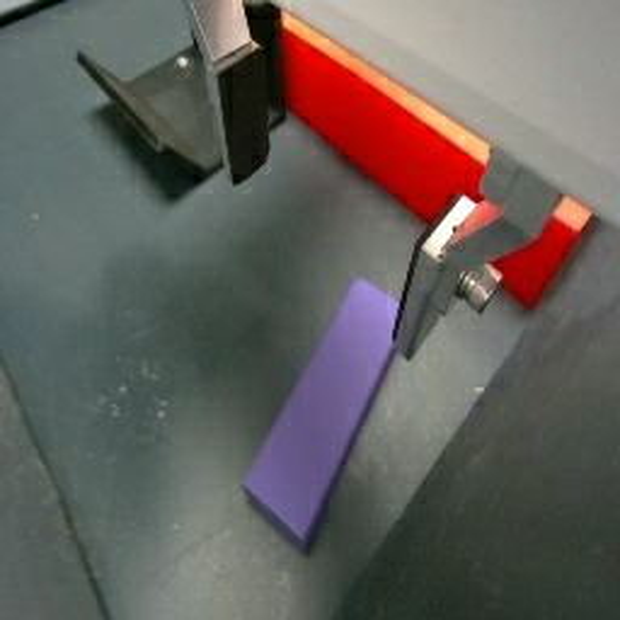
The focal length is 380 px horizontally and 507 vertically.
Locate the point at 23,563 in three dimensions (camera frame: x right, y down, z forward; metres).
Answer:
(-0.106, 0.072, 0.142)

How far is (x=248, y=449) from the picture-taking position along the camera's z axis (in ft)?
0.604

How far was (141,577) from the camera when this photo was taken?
160 mm

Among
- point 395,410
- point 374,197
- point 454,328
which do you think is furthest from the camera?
point 374,197

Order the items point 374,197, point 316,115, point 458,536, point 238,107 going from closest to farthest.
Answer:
point 458,536
point 238,107
point 374,197
point 316,115

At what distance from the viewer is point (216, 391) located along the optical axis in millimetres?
198

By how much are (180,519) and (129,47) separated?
1.111ft

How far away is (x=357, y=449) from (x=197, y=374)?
0.291ft

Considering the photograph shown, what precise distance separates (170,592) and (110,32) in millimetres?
389

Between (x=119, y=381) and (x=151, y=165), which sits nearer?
(x=119, y=381)

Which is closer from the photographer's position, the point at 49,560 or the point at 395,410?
the point at 49,560

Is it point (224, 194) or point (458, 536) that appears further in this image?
point (224, 194)

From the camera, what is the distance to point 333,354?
18.3 cm

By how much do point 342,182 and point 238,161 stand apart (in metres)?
0.111

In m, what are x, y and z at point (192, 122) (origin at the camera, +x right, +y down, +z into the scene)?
(-0.086, -0.109, 0.291)

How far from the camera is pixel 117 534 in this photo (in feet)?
0.549

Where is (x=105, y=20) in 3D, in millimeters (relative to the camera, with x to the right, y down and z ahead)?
(-202, -222, 382)

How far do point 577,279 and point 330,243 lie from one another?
141mm

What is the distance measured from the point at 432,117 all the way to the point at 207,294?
0.154m

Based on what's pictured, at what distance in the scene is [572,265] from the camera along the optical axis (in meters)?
0.220

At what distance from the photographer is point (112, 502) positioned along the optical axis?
0.173m

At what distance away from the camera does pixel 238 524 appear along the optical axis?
169mm

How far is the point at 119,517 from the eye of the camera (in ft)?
0.560
